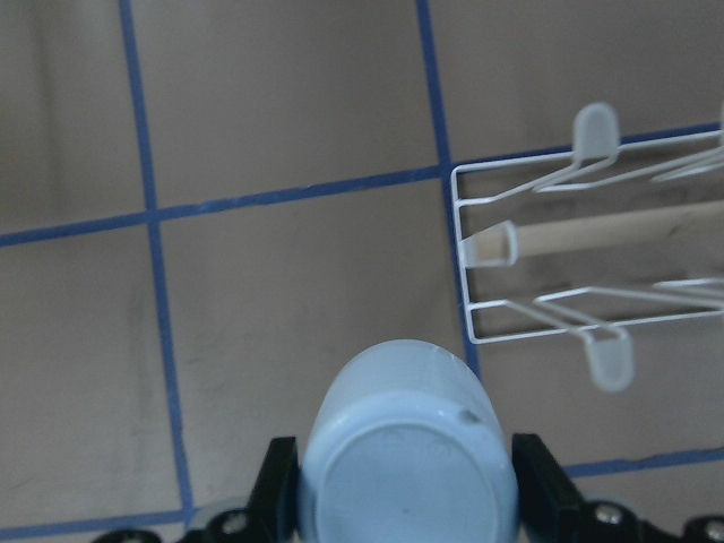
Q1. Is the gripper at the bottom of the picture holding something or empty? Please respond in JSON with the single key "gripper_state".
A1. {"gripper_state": "holding something"}

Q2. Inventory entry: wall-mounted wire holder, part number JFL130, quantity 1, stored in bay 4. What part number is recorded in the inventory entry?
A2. JFL130

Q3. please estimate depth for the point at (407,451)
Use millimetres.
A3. 137 mm

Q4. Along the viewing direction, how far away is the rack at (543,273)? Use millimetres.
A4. 400 mm

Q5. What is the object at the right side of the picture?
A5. A white wire rack

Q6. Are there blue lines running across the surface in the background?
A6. Yes, blue lines cross the surface in the background.

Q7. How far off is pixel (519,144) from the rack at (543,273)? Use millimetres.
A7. 100 mm

